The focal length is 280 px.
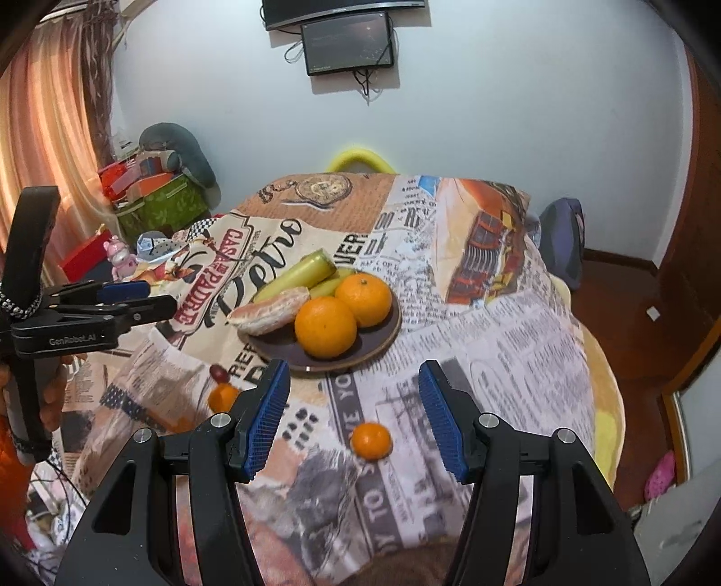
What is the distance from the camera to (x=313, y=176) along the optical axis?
0.652 metres

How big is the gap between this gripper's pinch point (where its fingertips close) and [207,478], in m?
0.086

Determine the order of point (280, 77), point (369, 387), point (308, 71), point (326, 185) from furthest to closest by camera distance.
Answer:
point (280, 77) > point (308, 71) > point (326, 185) > point (369, 387)

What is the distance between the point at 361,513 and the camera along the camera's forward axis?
0.179 meters

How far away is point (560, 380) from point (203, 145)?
184.8cm

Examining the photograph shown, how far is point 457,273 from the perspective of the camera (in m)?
0.386

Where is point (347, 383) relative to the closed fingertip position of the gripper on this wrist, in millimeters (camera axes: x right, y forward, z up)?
(-6, 146, -50)

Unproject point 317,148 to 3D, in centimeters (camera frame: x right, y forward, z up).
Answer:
(-17.7, 126.2, 75.9)

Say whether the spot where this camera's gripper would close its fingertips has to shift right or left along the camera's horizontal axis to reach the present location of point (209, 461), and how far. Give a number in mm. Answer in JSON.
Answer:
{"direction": "left", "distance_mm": 39}

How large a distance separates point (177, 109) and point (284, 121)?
763 mm

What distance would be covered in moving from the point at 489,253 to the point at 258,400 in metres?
0.429

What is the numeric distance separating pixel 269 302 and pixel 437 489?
254 millimetres

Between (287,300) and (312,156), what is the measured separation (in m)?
1.247

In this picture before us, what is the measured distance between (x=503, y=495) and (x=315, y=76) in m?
1.469

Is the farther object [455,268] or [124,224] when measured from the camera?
[124,224]

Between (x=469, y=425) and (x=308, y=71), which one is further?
(x=308, y=71)

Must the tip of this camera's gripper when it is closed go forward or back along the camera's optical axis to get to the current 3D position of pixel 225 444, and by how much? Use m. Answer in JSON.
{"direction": "back", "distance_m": 0.060}

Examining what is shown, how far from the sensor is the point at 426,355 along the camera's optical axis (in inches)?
11.46

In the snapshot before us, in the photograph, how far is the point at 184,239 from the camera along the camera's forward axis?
3.111 ft

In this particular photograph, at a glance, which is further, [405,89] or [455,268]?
[405,89]

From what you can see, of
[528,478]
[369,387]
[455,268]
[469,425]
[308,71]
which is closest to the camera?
[469,425]

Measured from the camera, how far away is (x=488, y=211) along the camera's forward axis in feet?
1.571

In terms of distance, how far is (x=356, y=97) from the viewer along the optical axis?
3.453 ft

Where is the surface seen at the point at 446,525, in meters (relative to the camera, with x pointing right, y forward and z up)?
(0.076, 0.160, -0.183)

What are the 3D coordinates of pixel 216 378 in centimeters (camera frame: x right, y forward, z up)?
(-15.6, 28.3, -9.2)

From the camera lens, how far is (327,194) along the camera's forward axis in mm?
603

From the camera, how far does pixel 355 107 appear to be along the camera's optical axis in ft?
3.569
